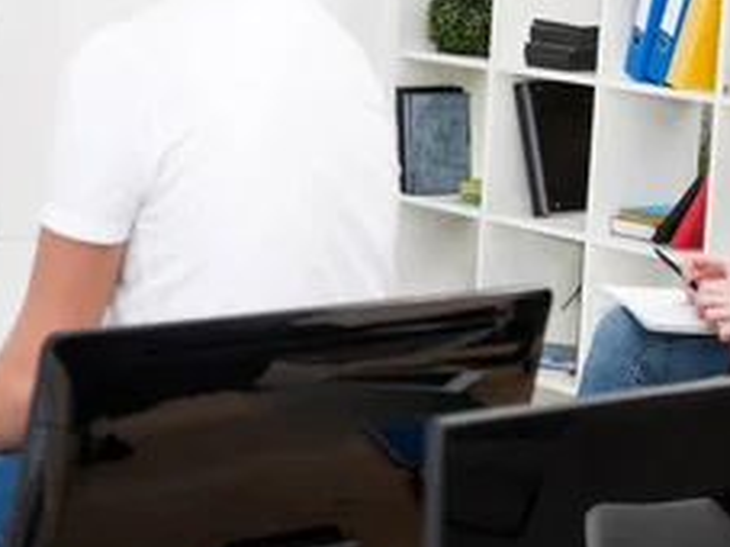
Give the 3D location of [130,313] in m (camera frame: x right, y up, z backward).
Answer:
(-0.25, -0.04, -2.39)

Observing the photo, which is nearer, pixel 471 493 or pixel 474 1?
pixel 471 493

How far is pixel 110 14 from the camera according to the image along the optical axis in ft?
18.0

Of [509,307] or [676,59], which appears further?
[676,59]

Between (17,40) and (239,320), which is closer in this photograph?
(239,320)

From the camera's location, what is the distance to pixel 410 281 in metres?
6.29

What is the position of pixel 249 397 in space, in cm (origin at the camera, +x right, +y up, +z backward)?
(-9, -10, -182)

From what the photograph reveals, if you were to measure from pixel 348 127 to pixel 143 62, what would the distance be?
27cm

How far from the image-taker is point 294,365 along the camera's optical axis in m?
1.84

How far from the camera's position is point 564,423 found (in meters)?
1.66

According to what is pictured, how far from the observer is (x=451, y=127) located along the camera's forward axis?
6.23 metres

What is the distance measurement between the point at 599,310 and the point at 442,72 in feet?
2.97

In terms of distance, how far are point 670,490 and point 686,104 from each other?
4.12m

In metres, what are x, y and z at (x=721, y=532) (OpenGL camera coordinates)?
(0.28, -0.20, -1.81)

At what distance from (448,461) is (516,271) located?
450 centimetres

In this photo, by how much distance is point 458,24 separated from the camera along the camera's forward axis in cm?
602

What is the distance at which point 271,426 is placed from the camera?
72.4 inches

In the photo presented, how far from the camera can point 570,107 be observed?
6.00 metres

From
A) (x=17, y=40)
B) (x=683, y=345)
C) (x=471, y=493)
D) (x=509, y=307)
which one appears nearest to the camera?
(x=471, y=493)

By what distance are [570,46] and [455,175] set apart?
2.12 ft

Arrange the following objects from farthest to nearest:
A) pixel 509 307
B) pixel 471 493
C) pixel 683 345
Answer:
1. pixel 683 345
2. pixel 509 307
3. pixel 471 493

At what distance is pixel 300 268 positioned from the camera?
240 cm
